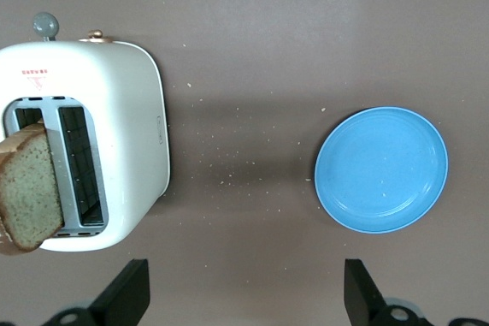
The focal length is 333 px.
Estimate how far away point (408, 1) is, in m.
0.450
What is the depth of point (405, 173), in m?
0.507
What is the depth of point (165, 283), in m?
0.558
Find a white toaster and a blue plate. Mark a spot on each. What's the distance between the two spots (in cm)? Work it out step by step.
White toaster: at (120, 145), depth ≈ 33.4 cm
Blue plate: at (382, 170), depth ≈ 50.6 cm
Offset across the image ≈ 32.6 cm
Depth offset = 50.6 - 33.4 = 17.2 cm
Distance = √(offset across the image² + depth offset²) = √(32.6² + 17.2²) = 36.9 cm
